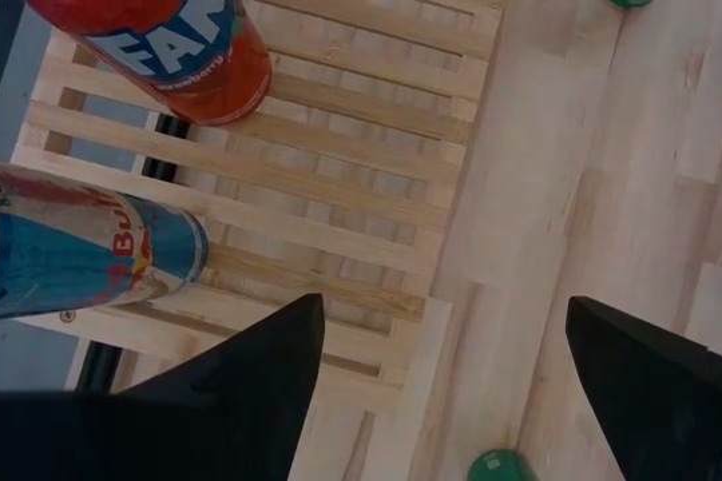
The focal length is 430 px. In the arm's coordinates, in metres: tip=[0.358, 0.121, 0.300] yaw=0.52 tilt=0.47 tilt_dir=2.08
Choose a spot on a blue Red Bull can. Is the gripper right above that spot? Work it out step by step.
Blue Red Bull can: at (95, 247)
Where the gripper would land: (428, 303)
Offset right in the picture ≈ -0.124 m
Offset up in the picture ≈ 0.023 m
Picture right, in the arm's axes = (cos(yaw), sin(yaw)) = (cos(0.52), sin(0.52)) = (0.868, 0.497)
Picture up, in the arm's axes = (-sin(yaw), cos(yaw)) = (-0.497, 0.868)
Move = offset right * picture right + offset up * picture up = -0.124 * (0.868, 0.497) + 0.023 * (-0.497, 0.868) = (-0.119, -0.042) m
Goal = tip + move = (0.358, 0.121) + (-0.119, -0.042) = (0.239, 0.079) m
Length of the move = sqrt((-0.119)^2 + (-0.042)^2) = 0.126 m
Lined up (within 0.02 m)? 0.126 >= 0.02, so no
